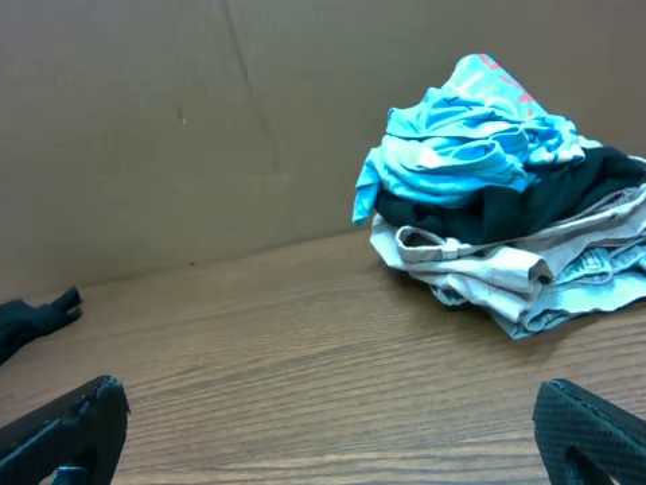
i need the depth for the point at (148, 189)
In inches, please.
Its depth is about 24.8 in.
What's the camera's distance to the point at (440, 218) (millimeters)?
375 mm.
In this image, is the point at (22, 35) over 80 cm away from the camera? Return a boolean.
False
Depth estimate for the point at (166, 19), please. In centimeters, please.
It's 51.2 cm away.
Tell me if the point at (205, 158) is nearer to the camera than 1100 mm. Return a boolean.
True
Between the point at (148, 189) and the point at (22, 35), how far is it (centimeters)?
About 23.2 cm, straight-line.
